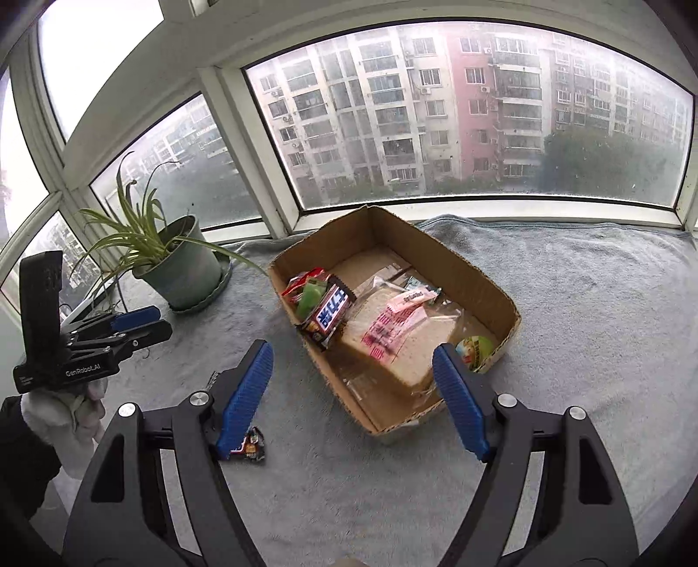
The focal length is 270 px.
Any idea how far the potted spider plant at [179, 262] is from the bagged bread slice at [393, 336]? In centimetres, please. About 32.4 cm apart.
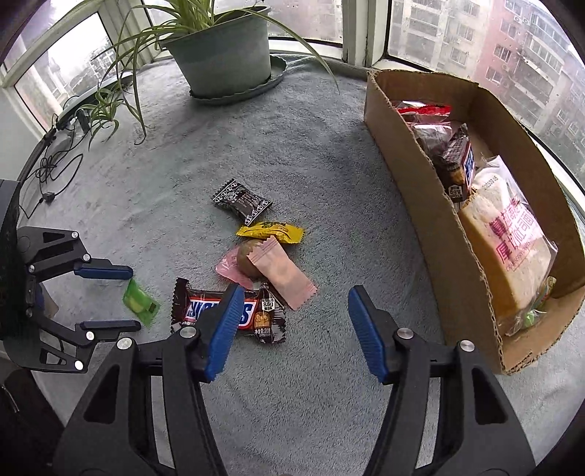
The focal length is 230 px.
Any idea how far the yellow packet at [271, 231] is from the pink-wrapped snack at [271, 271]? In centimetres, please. About 2.7 cm apart.
